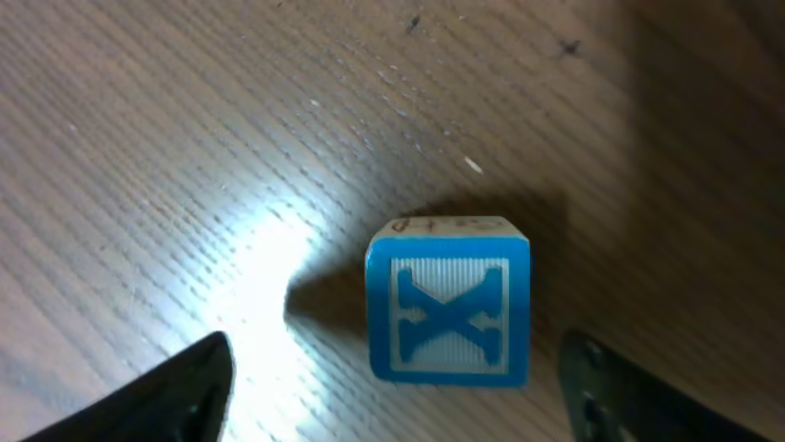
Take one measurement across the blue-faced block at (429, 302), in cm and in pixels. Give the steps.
Real span ≈ 3.0 cm
Edges: (367, 302), (529, 302)
Apparent span = 529 − 367 = 162 px
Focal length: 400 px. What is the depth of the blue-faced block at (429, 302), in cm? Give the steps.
Depth = focal length × real span ÷ apparent span = 400 × 3.0 ÷ 162 = 7.4 cm
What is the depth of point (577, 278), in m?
0.102
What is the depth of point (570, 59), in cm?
9.6
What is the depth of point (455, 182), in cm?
10.3
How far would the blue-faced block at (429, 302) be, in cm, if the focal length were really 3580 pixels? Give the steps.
Depth = focal length × real span ÷ apparent span = 3580 × 3.0 ÷ 162 = 66.3 cm
